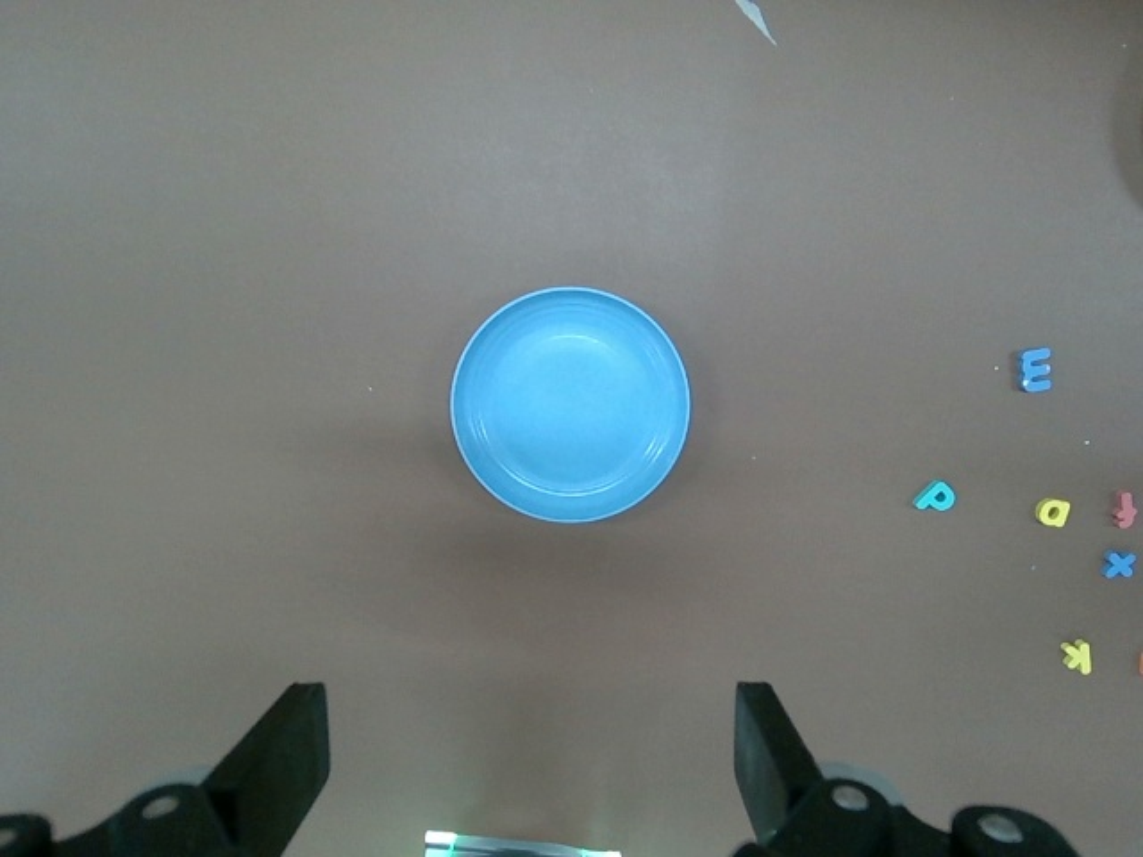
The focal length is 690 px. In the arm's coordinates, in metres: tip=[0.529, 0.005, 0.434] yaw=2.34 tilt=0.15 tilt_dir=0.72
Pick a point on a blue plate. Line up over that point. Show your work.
Blue plate: pixel (568, 382)
Going straight down, the gripper lands at: (567, 389)
Offset right in the picture ~ 0.001 m
Offset up in the picture ~ 0.006 m
Picture right, in the arm's axes = (cos(yaw), sin(yaw)) = (cos(2.34), sin(2.34)) = (-0.696, 0.718)
Picture up, in the arm's axes = (-sin(yaw), cos(yaw)) = (-0.718, -0.696)
Move = offset right * picture right + offset up * picture up = 0.001 * (-0.696, 0.718) + 0.006 * (-0.718, -0.696) = (-0.005, -0.003) m
Goal = tip + move = (0.529, 0.005) + (-0.005, -0.003) = (0.524, 0.002) m
Length of the move = sqrt((-0.005)**2 + (-0.003)**2) = 0.006 m
Lined up before moving (within 0.02 m)? 0.006 < 0.02, so yes
